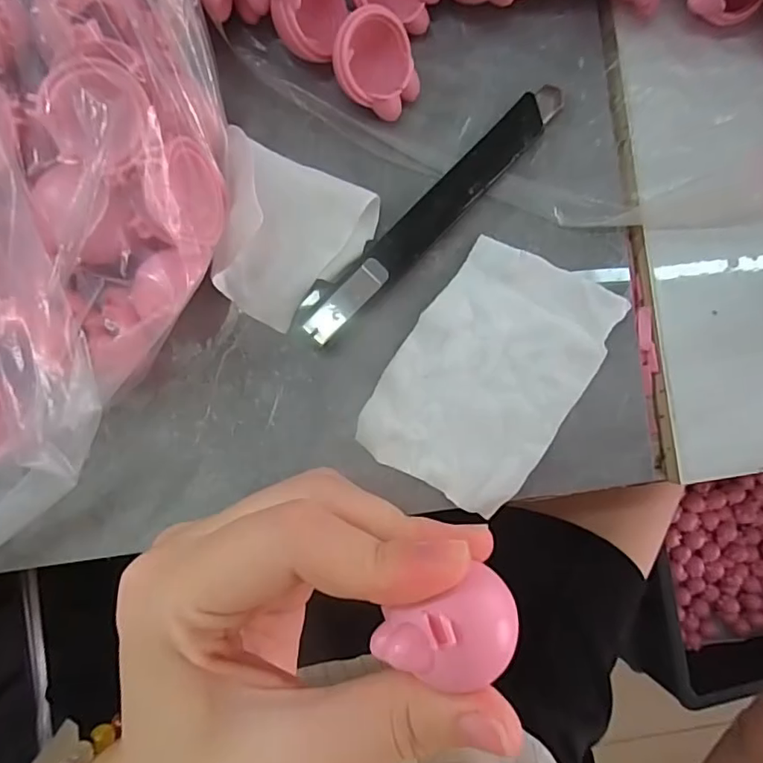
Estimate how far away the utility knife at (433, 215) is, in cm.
19.7
